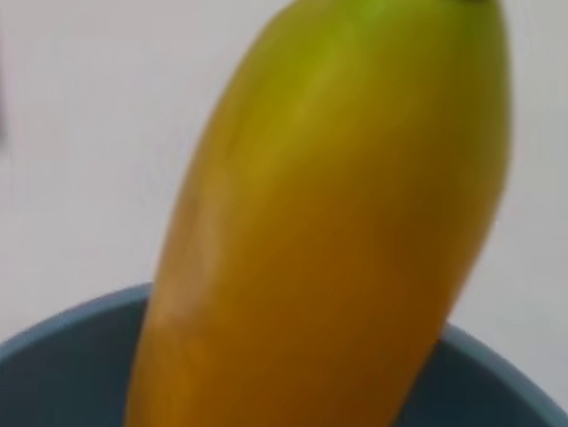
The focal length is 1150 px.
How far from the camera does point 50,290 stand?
0.382m

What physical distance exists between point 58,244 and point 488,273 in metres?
0.146

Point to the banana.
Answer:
(319, 265)

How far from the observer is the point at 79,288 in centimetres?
37.8

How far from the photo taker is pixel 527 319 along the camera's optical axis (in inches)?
12.87

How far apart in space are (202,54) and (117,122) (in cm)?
4.2

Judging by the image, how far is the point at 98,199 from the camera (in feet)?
1.327

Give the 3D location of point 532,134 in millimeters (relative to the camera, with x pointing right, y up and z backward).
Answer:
(81, 25, -369)

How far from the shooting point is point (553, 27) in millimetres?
395

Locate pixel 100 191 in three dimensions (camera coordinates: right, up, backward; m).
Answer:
(-0.063, 0.008, -0.407)

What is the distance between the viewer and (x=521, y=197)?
35.5 centimetres

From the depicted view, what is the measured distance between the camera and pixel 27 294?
384mm

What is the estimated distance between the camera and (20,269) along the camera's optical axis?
393 mm

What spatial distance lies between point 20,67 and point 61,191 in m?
0.085

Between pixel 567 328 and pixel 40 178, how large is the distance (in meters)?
0.199
